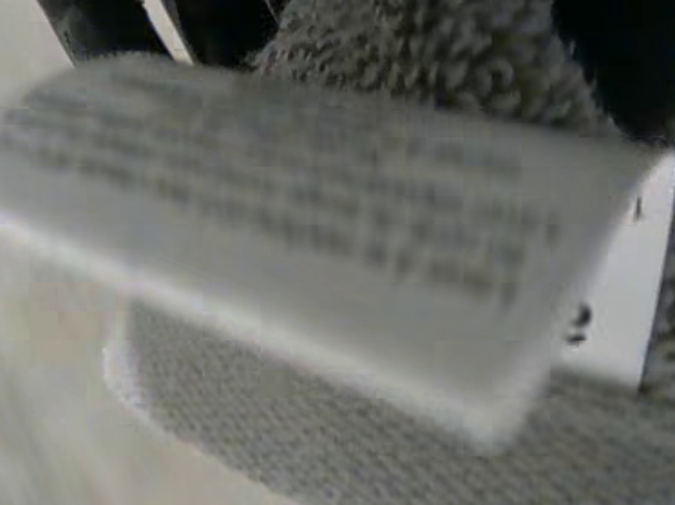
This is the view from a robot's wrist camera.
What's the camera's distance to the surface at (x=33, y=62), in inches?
25.1 in.

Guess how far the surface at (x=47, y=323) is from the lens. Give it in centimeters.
62.8 cm.

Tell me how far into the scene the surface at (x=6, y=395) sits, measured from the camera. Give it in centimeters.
62.1 cm.

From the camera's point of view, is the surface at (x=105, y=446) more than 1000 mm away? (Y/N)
N.

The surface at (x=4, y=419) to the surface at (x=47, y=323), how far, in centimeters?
8.5 cm.

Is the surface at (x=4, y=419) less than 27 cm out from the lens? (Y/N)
N.

